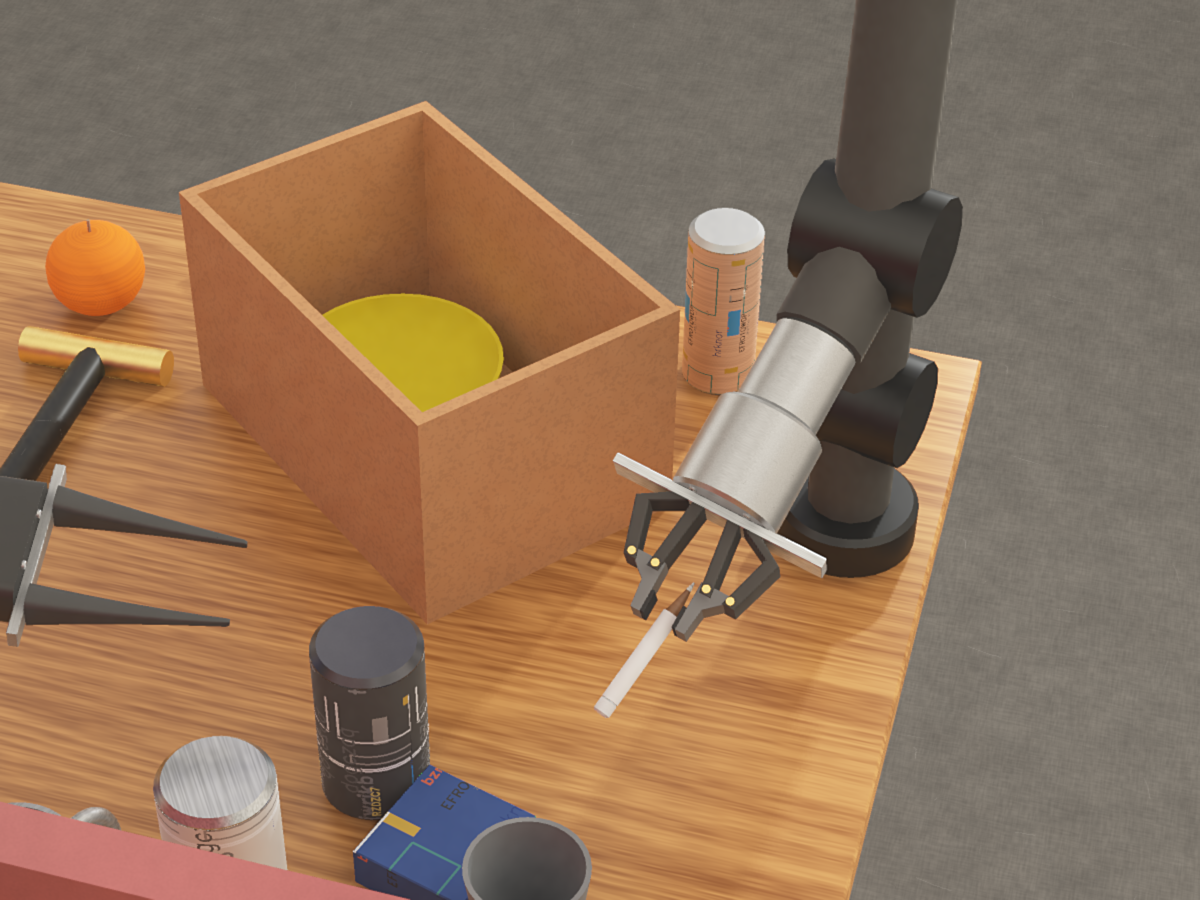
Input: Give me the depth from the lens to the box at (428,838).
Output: 1.35 metres
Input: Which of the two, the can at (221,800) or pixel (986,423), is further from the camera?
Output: Pixel (986,423)
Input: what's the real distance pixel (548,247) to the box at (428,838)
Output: 0.44 metres
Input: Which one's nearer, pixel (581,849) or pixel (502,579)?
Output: Pixel (581,849)
